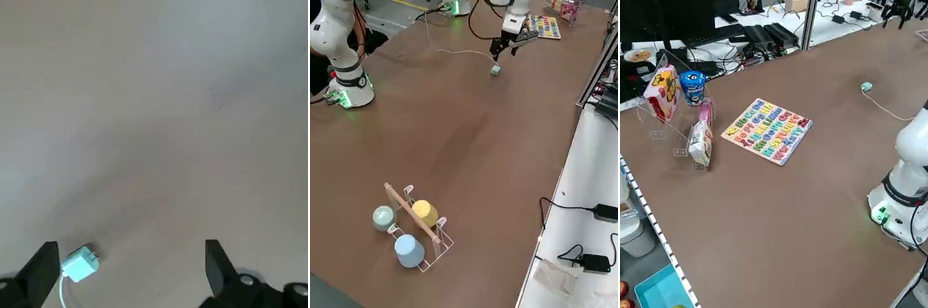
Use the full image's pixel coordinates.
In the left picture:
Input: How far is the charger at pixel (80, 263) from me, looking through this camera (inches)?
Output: 15.5 in.
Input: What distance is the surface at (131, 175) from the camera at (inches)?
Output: 15.0 in.
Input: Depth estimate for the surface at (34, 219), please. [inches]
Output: 15.9 in.
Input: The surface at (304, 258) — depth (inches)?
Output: 16.4 in.
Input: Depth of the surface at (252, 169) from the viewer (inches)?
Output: 14.8 in.
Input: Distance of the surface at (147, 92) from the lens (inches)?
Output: 13.7 in.
